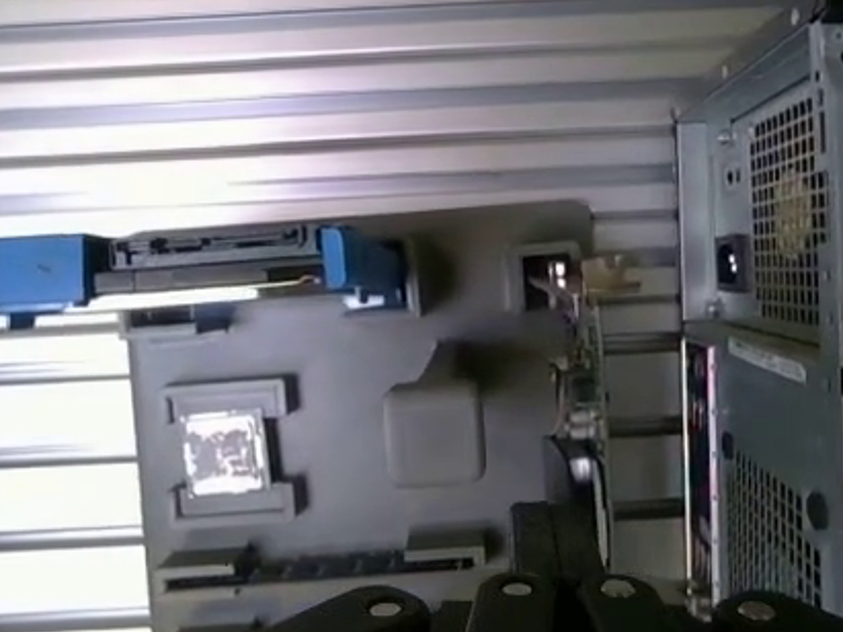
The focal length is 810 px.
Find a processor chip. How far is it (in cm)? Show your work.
Location: (224, 444)
Edges: (221, 413), (230, 495)
Apparent size = √((230 − 221)² + (495 − 413)²) = 82 px
Real size ≈ 3.7 cm
Depth = focal length × real size ÷ apparent size = 810 × 3.7 ÷ 82 = 36.5 cm
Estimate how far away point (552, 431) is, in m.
0.373
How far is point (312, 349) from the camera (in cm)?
37.2
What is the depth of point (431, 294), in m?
0.372
